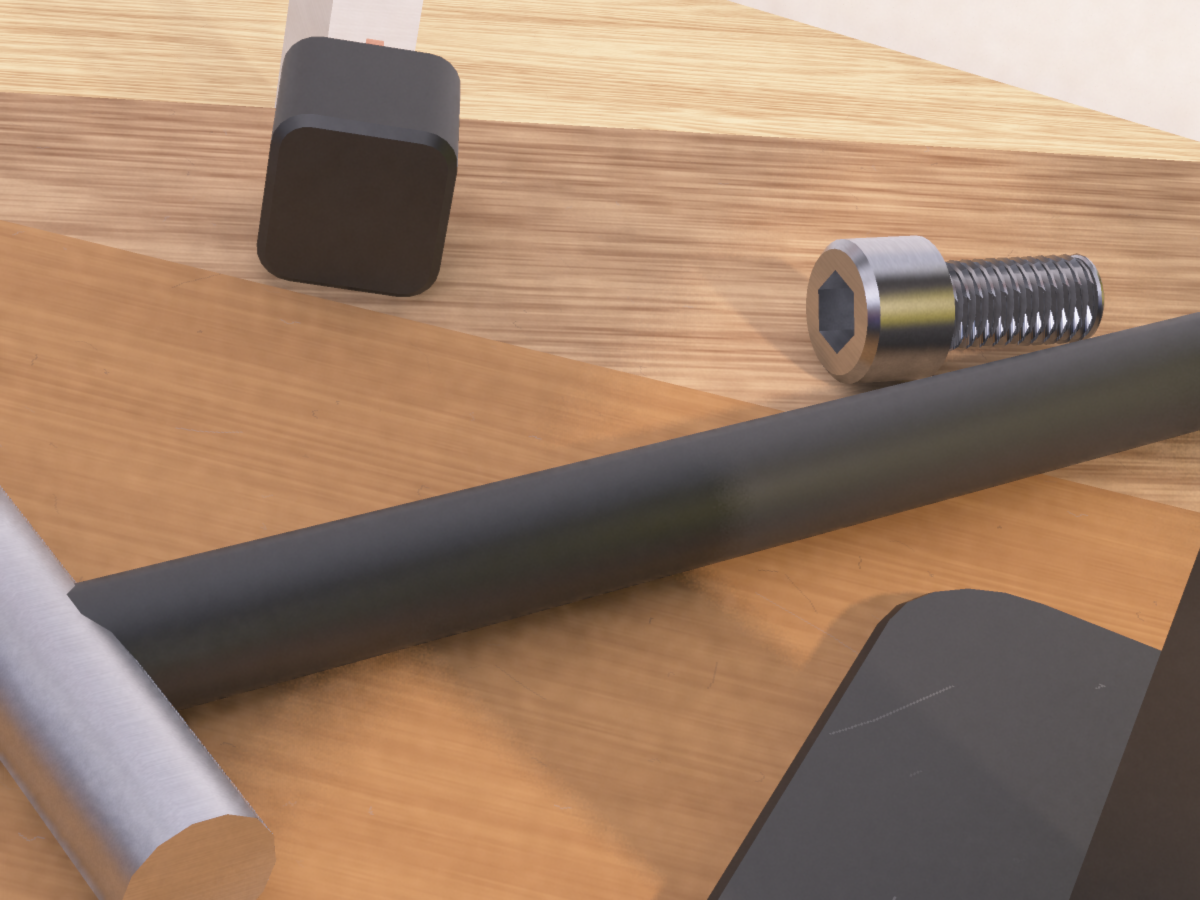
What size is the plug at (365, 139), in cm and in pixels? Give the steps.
True size ≈ 5.5 cm
Endpoints: (344, 288), (380, 40)
Size in pixels = sqrt((380 - 344)^2 + (288 - 40)^2) = 251 px
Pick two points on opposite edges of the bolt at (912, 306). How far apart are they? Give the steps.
True size ≈ 6.6 cm
Endpoints: (806, 314), (1103, 294)
Size in pixels = sqrt((1103 - 806)^2 + (314 - 294)^2) = 298 px
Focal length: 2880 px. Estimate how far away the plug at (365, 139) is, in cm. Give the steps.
Distance from the camera = focal length * true size / size in pixels = 2880 * 5.5 / 251 = 63.1 cm
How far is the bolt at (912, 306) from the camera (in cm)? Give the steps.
Distance from the camera = focal length * true size / size in pixels = 2880 * 6.6 / 298 = 63.8 cm
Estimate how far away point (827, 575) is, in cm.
55.9
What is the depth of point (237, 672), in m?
0.482
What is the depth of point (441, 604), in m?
0.503
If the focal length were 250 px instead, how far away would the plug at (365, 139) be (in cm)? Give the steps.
Distance from the camera = focal length * true size / size in pixels = 250 * 5.5 / 251 = 5.5 cm
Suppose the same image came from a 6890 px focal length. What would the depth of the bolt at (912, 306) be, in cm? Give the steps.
Distance from the camera = focal length * true size / size in pixels = 6890 * 6.6 / 298 = 152.6 cm
